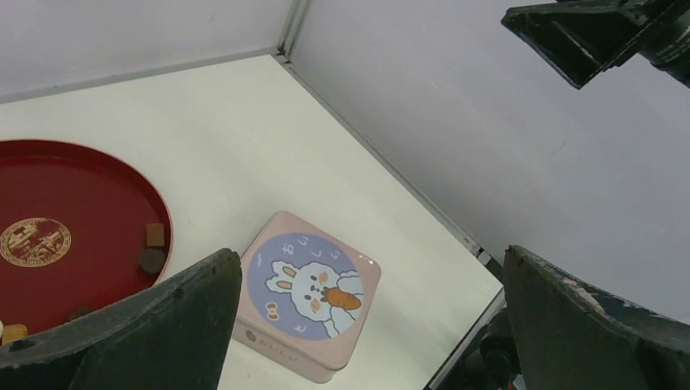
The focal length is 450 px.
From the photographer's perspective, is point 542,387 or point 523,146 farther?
point 523,146

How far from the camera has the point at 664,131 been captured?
660mm

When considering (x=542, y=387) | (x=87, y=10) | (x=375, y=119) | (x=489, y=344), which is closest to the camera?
(x=542, y=387)

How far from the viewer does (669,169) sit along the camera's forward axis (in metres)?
0.68

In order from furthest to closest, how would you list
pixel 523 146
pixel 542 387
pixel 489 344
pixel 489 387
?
pixel 523 146 → pixel 489 387 → pixel 489 344 → pixel 542 387

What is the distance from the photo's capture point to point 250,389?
21.74 inches

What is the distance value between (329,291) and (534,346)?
512 mm

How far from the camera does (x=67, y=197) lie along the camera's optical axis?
620mm

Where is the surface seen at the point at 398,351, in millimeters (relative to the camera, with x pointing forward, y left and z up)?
(662, -80, -233)

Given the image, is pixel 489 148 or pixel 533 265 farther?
pixel 489 148

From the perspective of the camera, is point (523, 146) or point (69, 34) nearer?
point (69, 34)

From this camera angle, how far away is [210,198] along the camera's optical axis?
2.330 ft

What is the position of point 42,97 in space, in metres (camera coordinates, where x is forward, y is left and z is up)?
(0.712, 0.456, 0.148)

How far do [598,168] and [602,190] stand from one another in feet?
0.13

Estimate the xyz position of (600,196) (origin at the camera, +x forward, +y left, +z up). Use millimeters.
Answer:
(759, -449, -3)

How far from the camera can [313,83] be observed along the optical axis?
1083 mm

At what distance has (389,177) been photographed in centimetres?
91.1

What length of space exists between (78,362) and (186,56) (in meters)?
0.92

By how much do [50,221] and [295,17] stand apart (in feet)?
2.20

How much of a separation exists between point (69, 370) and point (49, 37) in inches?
30.42

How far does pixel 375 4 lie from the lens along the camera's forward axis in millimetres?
901

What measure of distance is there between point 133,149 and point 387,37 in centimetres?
52.1

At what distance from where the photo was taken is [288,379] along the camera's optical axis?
0.58 metres
